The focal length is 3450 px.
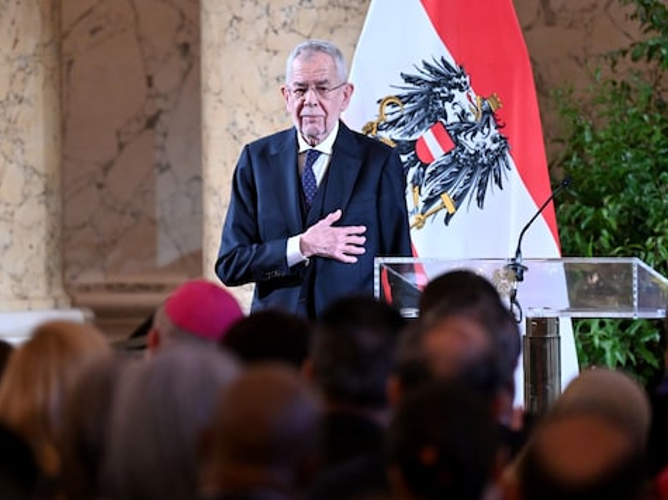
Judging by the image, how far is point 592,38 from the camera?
19.0 meters

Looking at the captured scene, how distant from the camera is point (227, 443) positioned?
215 inches

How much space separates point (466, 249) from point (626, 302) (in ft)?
11.1

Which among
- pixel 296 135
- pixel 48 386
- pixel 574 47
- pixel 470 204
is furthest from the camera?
pixel 574 47

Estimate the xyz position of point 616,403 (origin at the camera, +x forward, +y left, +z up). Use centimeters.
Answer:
(736, -60, -33)

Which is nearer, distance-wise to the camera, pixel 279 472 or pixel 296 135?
pixel 279 472

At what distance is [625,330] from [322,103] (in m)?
4.59

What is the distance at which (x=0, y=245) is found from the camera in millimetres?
15268

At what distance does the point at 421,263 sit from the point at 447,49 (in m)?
3.80

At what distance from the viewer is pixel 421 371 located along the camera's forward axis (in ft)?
21.7

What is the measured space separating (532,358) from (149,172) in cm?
880

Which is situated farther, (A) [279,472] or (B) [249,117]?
(B) [249,117]

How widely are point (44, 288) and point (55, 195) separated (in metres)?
0.42

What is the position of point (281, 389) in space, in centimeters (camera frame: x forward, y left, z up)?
(557, 8, -23)

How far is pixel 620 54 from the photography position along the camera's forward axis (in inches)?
688

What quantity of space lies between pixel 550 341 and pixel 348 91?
1.55 m

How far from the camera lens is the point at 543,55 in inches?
749

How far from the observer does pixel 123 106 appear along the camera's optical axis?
2014 cm

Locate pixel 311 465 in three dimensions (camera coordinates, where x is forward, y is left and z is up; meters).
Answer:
(5.71, 0.04, -0.36)

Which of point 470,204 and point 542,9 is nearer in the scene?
point 470,204

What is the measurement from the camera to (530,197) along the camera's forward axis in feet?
49.2

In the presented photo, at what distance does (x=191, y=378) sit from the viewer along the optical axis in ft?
19.9

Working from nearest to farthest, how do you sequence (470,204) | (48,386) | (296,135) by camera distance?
(48,386), (296,135), (470,204)
